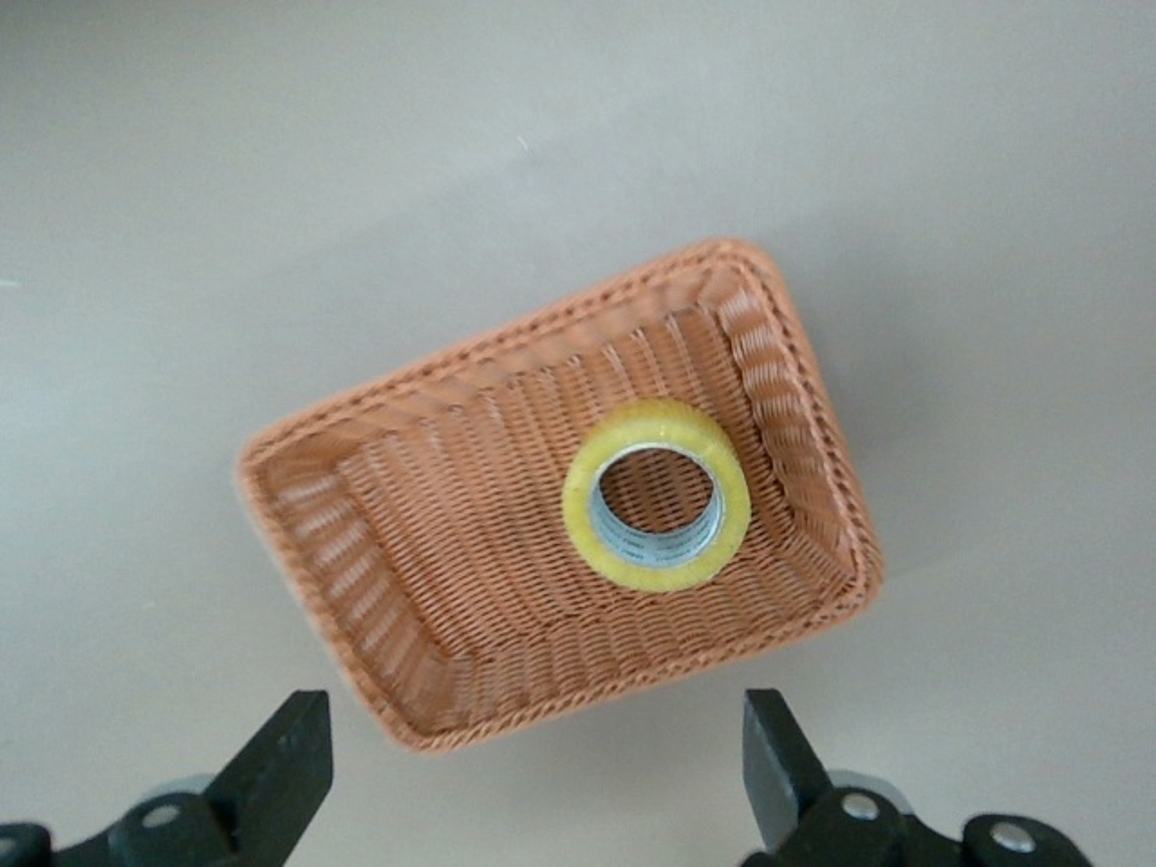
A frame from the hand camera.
The tape located at (643, 560) is at a depth of 0.433 m.
The width across the brown basket located at (403, 497) works out to 0.241 m.
Physically, the brown basket located at (403, 497) is about 0.338 m in length.
